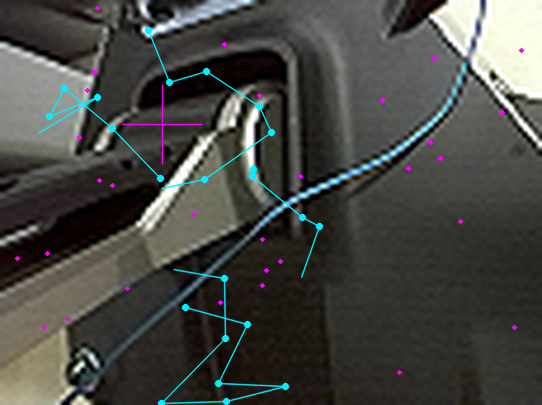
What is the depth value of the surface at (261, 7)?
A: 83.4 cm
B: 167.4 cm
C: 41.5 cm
C
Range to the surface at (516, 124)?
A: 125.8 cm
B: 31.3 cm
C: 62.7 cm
B
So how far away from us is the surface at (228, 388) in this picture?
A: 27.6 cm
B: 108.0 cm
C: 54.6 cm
C
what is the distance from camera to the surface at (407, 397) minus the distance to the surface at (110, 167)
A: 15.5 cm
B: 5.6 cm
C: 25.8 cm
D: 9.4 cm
D
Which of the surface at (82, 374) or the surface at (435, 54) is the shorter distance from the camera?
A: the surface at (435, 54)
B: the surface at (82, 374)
A
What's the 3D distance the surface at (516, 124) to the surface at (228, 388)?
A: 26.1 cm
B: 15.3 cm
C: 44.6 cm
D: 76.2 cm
C
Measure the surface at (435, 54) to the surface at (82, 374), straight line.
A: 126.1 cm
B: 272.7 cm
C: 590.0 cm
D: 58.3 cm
D
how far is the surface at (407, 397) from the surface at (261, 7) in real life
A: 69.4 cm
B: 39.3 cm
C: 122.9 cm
B
